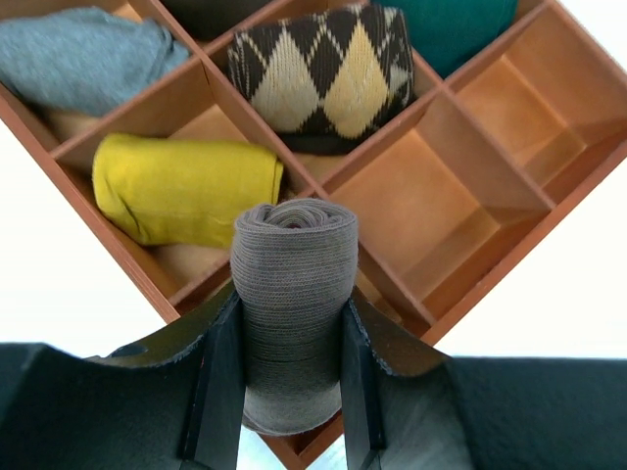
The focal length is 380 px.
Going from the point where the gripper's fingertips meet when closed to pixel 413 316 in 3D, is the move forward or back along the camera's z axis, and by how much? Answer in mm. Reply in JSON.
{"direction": "forward", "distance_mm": 40}

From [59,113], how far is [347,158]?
0.17 m

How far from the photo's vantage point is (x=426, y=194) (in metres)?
0.23

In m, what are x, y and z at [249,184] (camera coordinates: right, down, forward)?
(-0.029, -0.024, 0.177)

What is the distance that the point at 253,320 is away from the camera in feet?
0.36

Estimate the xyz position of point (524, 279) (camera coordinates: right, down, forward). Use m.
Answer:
(0.129, 0.025, 0.230)

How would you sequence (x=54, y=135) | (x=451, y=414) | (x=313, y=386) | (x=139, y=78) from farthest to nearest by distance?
1. (x=54, y=135)
2. (x=139, y=78)
3. (x=313, y=386)
4. (x=451, y=414)

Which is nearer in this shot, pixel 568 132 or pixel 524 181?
pixel 524 181

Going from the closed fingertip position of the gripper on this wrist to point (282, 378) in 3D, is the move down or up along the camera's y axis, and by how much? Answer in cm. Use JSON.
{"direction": "down", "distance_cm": 2.5}

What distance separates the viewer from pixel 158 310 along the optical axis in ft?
0.53

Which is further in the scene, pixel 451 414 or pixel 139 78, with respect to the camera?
pixel 139 78

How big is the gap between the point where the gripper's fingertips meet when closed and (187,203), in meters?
0.07

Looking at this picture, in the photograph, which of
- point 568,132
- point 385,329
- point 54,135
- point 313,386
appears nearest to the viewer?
point 385,329

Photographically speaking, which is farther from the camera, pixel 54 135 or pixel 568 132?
pixel 568 132

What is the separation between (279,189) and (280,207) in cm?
6.5

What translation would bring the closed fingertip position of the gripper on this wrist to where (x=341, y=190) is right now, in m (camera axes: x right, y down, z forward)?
(0.023, -0.045, 0.073)

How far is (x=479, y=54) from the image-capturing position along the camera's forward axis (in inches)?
7.74

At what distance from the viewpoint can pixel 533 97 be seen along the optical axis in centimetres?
24.2

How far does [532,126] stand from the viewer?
240mm

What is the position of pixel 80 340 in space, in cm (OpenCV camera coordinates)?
(-12.3, 5.5, 20.3)

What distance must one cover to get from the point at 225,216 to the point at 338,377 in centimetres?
9.4

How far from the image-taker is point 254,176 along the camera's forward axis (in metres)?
0.18

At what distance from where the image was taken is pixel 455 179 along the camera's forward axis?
0.749 ft

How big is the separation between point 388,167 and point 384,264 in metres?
0.07

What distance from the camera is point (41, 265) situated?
0.678 feet

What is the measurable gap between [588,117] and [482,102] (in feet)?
0.20

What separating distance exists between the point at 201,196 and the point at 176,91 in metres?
0.06
